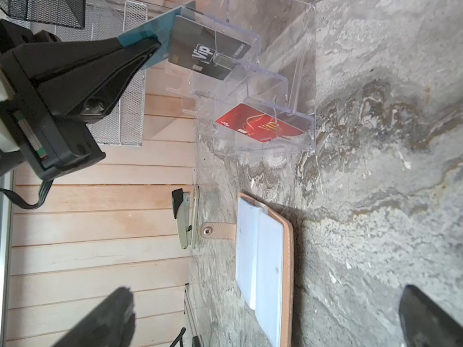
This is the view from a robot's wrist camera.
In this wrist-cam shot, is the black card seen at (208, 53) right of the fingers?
No.
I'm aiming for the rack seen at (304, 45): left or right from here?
Right.
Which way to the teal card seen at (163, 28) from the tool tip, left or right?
Left.
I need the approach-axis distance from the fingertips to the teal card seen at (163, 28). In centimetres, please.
14.2 centimetres.
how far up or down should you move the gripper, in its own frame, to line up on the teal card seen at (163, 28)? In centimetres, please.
7.0 centimetres up.
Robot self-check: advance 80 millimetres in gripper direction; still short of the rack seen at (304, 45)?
Yes.
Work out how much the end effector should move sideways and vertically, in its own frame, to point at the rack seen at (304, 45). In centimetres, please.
3.5 centimetres right / 5.7 centimetres up.
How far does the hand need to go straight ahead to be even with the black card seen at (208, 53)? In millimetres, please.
167 millimetres.
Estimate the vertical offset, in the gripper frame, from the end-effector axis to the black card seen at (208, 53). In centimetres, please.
5.1 centimetres up.
